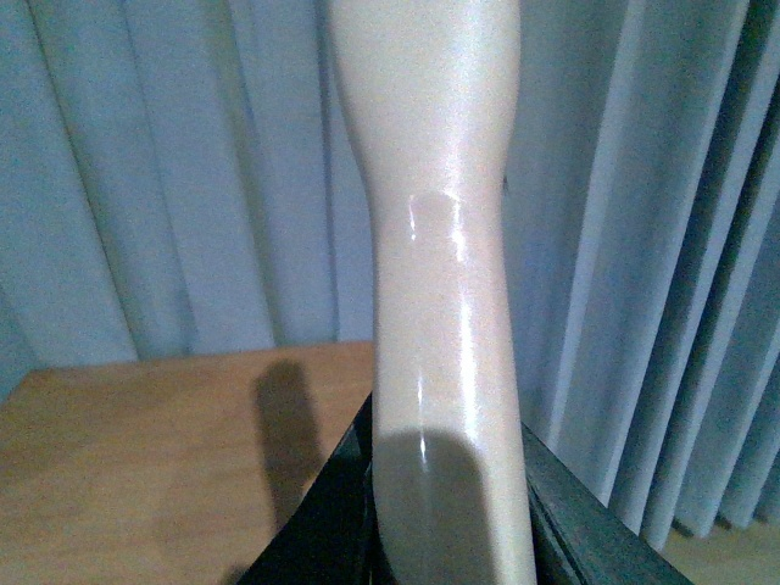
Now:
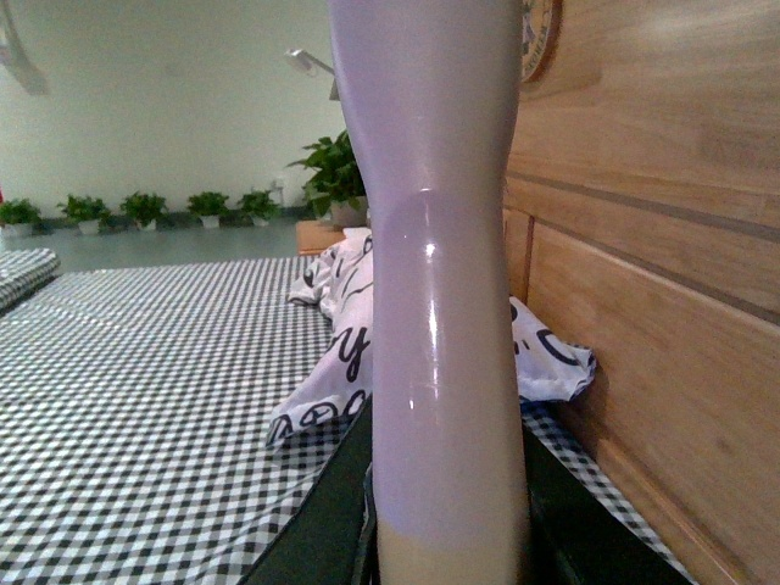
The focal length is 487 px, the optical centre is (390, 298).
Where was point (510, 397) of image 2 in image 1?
on the gripper
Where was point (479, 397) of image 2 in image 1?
moved
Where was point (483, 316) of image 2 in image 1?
moved
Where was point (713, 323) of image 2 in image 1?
out of view
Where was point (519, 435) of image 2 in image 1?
on the gripper
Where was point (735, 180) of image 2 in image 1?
out of view
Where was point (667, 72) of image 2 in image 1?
out of view
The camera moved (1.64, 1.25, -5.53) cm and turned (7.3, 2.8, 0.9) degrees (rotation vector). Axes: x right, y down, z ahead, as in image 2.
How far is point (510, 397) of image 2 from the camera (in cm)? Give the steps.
Same point in image 1: it moves with the camera, so can't triangulate
Depth by eye ≈ 7.6 cm
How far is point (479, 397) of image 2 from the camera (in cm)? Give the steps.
Same point in image 1: it moved, so can't triangulate
Depth by eye ≈ 7.3 cm
